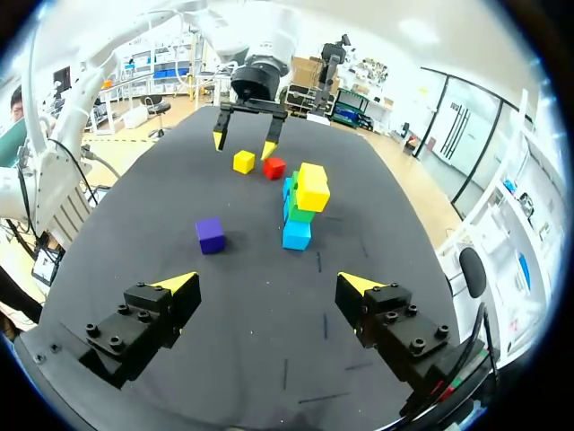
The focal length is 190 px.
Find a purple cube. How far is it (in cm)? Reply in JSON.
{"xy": [211, 233], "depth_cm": 20.9}
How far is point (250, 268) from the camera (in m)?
0.220
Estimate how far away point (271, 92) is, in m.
0.288
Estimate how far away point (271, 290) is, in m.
0.205
